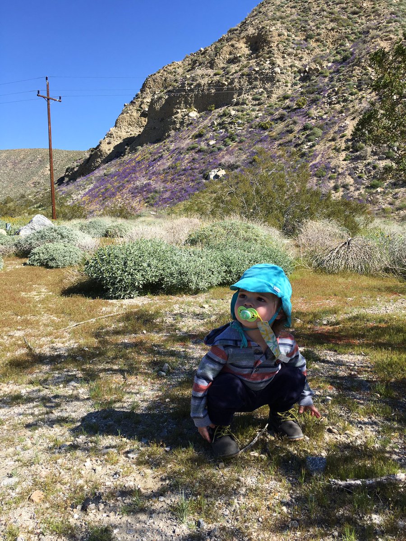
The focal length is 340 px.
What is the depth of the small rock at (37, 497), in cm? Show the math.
Opposite edges: (28, 497), (44, 497)
True span ≈ 9.7 cm
Apparent span = 44 − 28 = 16 px
Depth = focal length × true span ÷ apparent span = 340 × 9.7 ÷ 16 = 206.1 cm
